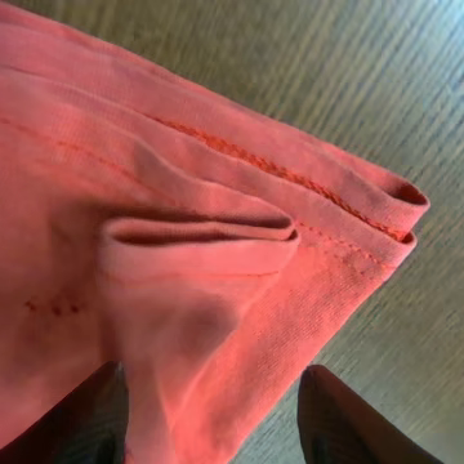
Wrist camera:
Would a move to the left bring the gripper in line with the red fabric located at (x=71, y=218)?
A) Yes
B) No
A
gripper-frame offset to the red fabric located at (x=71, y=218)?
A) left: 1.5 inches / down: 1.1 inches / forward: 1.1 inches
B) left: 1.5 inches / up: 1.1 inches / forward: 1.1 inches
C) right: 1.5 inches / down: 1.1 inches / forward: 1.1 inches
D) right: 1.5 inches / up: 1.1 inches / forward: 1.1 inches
B
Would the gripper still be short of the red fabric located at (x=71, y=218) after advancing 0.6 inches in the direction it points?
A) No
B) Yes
B
